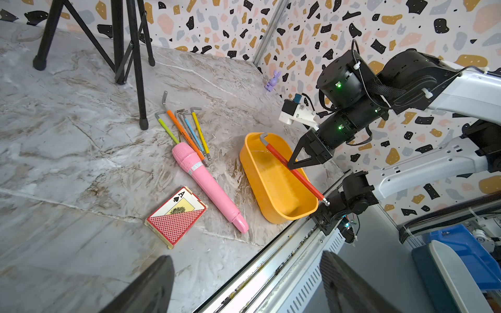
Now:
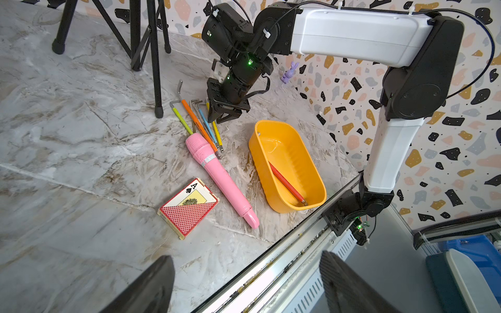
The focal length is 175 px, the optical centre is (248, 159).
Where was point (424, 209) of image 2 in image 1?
[407, 204]
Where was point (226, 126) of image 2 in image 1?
[212, 135]
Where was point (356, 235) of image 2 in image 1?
[344, 233]
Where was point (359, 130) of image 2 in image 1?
hidden
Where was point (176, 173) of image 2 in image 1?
[163, 183]
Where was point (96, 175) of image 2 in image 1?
[79, 189]
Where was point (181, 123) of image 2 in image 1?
[167, 133]
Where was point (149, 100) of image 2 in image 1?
[134, 112]
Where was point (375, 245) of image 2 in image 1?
[362, 242]
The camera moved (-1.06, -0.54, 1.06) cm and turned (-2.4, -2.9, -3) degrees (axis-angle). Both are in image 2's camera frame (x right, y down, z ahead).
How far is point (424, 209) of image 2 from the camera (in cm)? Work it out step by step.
Match in image 1: (407, 204)
Lens distortion: small
With the camera's turn undone = (407, 204) rotated by (2.4, 2.9, 3) degrees = (419, 207)
Disparity in x = 419 − 424 = -5 px, too small to triangulate
Depth by eye ≈ 66.2 cm
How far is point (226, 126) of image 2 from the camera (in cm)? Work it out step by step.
Match in image 1: (212, 135)
Lens distortion: small
With the camera's turn undone = (212, 135) rotated by (2.4, 2.9, 3) degrees = (222, 126)
Disparity in x = 222 − 226 = -4 px, too small to triangulate
Depth by eye ≈ 49.0 cm
